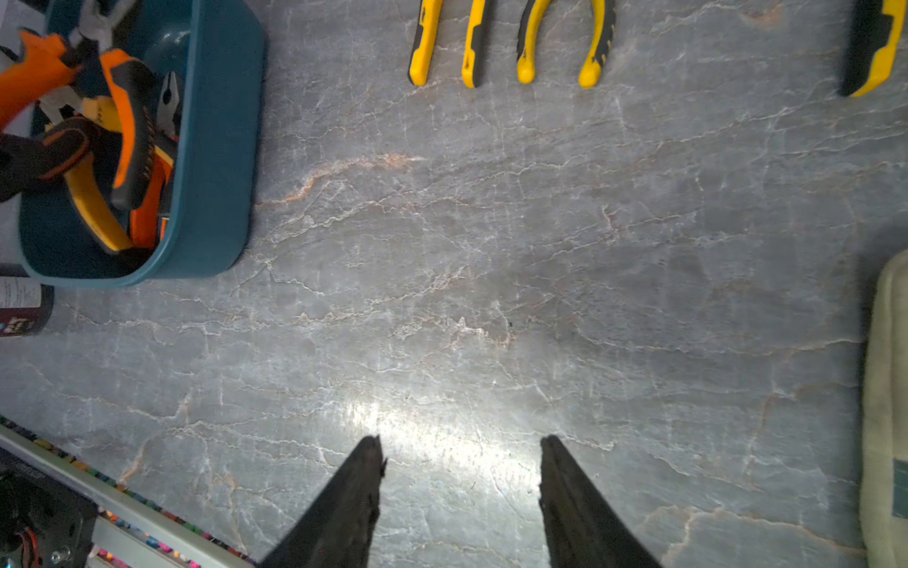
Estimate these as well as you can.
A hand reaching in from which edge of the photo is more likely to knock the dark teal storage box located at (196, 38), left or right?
left
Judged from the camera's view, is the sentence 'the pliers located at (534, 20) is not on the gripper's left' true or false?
true
